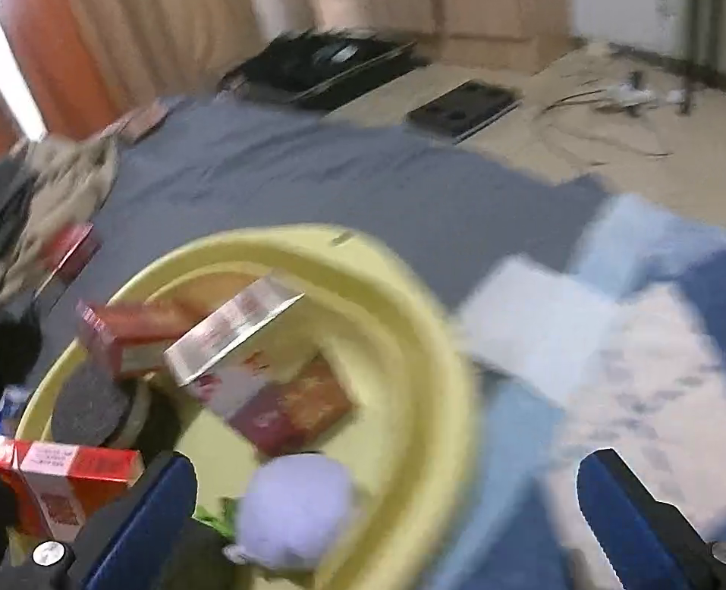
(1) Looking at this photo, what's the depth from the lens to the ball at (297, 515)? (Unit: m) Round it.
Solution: 0.15 metres.
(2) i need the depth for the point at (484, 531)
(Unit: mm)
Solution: 162 millimetres.
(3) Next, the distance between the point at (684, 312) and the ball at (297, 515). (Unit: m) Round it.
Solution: 0.20 metres.
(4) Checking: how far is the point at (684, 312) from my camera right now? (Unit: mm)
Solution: 190 millimetres.
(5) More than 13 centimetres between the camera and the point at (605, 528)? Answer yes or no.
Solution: No.
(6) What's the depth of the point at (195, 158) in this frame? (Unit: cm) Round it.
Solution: 43 centimetres.
